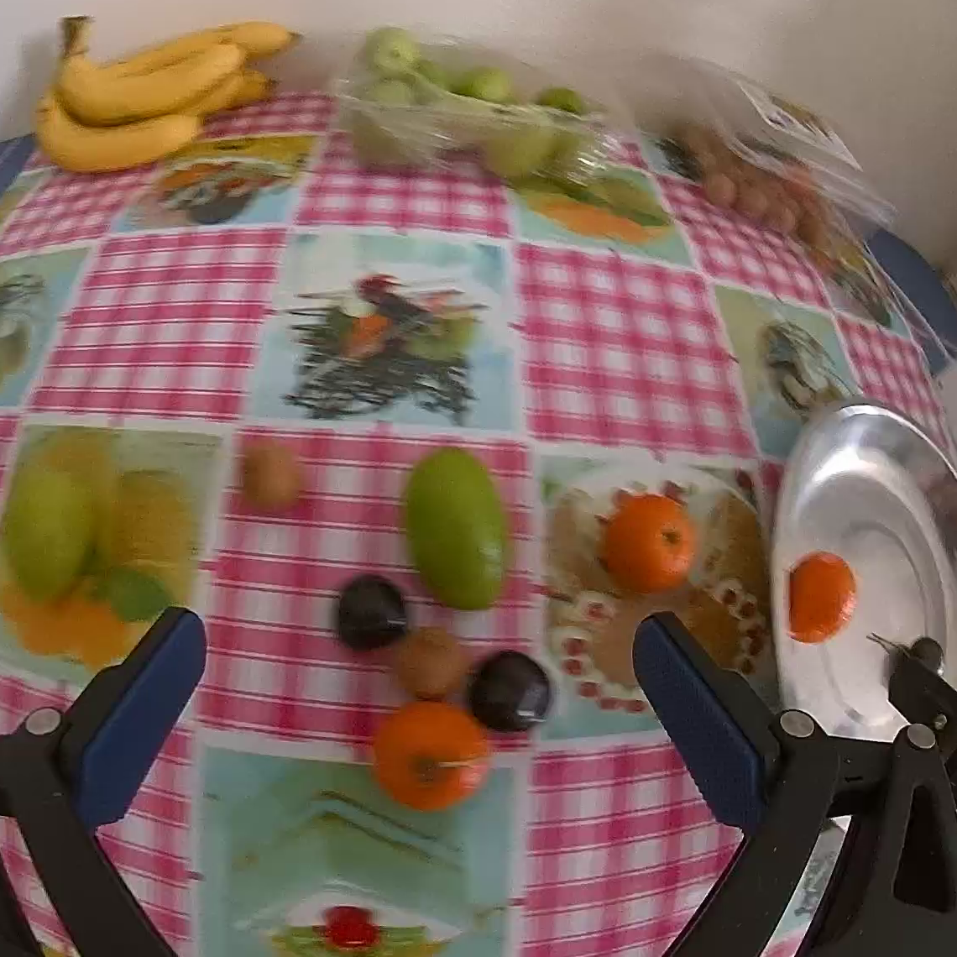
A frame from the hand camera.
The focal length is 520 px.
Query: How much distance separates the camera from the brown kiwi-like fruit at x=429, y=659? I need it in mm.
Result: The brown kiwi-like fruit at x=429, y=659 sits about 153 millimeters away.
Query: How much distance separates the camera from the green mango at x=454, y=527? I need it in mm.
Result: The green mango at x=454, y=527 sits about 162 millimeters away.
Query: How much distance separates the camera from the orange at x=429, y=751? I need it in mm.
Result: The orange at x=429, y=751 sits about 131 millimeters away.
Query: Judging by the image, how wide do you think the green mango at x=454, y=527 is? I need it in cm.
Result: Close to 3.5 centimeters.
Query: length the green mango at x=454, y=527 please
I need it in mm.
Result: 55 millimeters.
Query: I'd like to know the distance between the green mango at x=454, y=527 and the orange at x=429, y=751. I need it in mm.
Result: Roughly 70 millimeters in a straight line.
